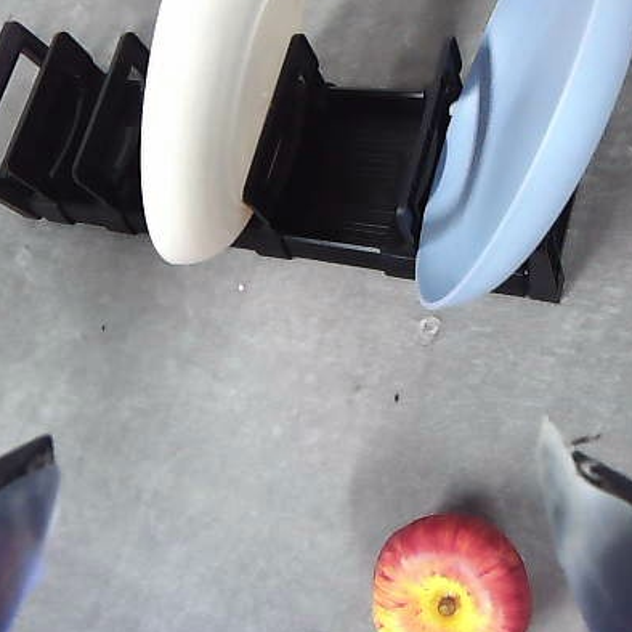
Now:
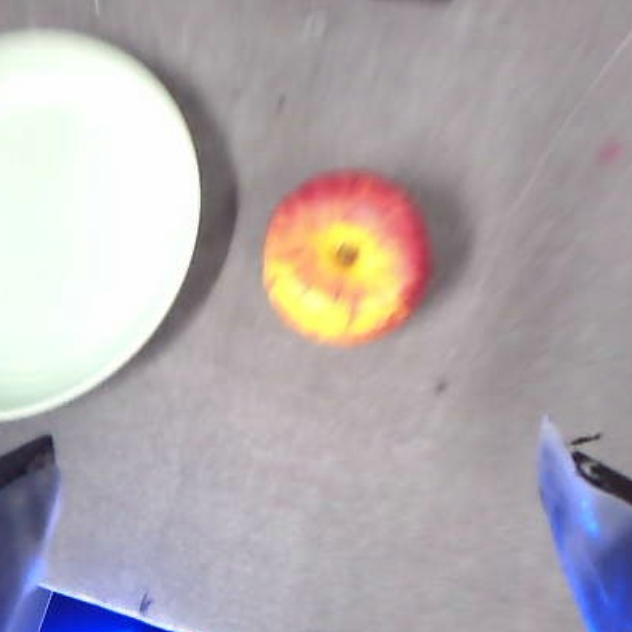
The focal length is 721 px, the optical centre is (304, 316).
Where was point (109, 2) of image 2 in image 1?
[251, 294]
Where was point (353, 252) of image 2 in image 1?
[455, 601]
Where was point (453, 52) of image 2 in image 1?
[557, 364]
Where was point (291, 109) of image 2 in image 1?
[405, 407]
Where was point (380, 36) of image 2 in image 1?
[488, 342]
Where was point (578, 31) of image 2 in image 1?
out of view
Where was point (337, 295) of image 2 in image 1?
out of view
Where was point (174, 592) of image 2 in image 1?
out of view
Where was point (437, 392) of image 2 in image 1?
out of view
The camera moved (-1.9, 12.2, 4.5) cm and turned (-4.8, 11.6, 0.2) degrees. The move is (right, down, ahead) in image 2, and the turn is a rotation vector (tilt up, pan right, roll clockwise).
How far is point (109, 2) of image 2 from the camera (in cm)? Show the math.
In image 1: (251, 294)
Lens distortion: small
With the camera's turn undone = (251, 294) rotated by (4.8, -11.6, -0.2) degrees = (99, 232)
Shift in y = 232 - 2 = 230 px
Pixels from centre = 232 - 316 = -84 px
Depth = (focal length · move down - pixels from centre · move ahead) / shift = (721 · 12.2 - (-84) · 4.5) / 230 = (8796.2 - (-378)) / 230 = 9174.2 / 230 = 39.9 cm
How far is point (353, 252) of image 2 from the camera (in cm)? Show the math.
In image 1: (455, 601)
Lens distortion: small
With the camera's turn undone = (455, 601) rotated by (4.8, -11.6, -0.2) degrees = (306, 528)
Shift in y = 528 - 252 = 276 px
Pixels from centre = 528 - 316 = 212 px
Depth = (focal length · move down - pixels from centre · move ahead) / shift = (721 · 12.2 - 212 · 4.5) / 276 = (8796.2 - 954) / 276 = 7842.2 / 276 = 28.4 cm
